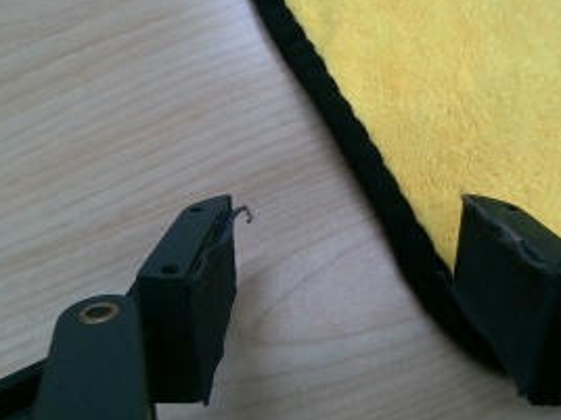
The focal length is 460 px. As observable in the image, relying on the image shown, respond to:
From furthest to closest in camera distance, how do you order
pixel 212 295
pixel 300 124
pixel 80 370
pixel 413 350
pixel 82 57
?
pixel 82 57, pixel 300 124, pixel 413 350, pixel 212 295, pixel 80 370

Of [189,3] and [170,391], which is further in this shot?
[189,3]

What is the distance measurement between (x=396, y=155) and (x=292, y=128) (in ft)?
0.107

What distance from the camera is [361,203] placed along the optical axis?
12.5 cm

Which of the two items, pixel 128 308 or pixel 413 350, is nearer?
pixel 128 308

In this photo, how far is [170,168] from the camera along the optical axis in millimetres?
137

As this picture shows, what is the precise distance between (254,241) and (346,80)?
6.3 centimetres

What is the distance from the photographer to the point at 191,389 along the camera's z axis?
7.3 centimetres

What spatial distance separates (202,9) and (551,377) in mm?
160

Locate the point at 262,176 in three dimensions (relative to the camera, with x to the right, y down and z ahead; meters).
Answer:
(-0.005, -0.010, 0.132)

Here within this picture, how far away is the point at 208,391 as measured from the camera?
0.077 meters

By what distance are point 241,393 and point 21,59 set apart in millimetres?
140

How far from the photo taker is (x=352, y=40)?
156 millimetres

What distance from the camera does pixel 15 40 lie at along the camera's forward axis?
0.560 ft

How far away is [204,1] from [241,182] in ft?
0.273

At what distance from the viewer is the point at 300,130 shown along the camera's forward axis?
13.9 cm

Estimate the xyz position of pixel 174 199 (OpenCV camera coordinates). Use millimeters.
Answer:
(-30, -3, 131)

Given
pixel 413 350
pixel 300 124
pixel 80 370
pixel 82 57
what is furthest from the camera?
pixel 82 57

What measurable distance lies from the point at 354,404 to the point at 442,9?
13.6 cm

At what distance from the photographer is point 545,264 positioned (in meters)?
0.069

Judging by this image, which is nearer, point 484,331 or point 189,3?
point 484,331

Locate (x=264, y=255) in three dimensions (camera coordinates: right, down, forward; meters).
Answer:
(-0.004, 0.012, 0.120)

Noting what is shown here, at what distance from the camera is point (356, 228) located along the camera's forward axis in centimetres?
12.1
